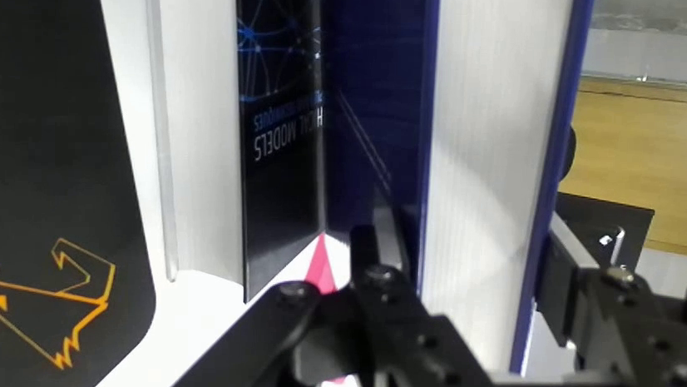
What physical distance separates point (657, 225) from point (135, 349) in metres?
3.905

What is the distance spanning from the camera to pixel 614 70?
131.39 inches

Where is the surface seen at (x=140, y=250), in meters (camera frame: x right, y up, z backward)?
(-0.093, -0.026, -0.264)

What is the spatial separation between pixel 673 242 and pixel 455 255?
4.015 m

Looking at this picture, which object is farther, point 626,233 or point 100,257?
point 626,233

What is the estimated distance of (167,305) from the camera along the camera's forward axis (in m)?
0.295

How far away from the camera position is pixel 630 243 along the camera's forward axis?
2.090 m

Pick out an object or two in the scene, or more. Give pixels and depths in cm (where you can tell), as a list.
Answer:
- navy book (279, 26): 25.5 cm
- blue book (485, 109)

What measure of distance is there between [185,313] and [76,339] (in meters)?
0.080

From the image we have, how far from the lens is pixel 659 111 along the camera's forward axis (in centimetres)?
330.3

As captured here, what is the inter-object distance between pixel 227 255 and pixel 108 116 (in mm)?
86

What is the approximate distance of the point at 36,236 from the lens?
20.7 cm

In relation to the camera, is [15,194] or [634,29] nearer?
[15,194]

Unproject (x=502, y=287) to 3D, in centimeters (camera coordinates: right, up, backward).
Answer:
(4.4, -2.6, -15.7)

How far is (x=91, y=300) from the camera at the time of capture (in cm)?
24.0

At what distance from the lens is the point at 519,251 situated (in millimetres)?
153

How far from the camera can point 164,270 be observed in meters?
0.286

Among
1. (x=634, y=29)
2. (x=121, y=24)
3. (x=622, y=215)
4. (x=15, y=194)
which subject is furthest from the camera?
(x=634, y=29)
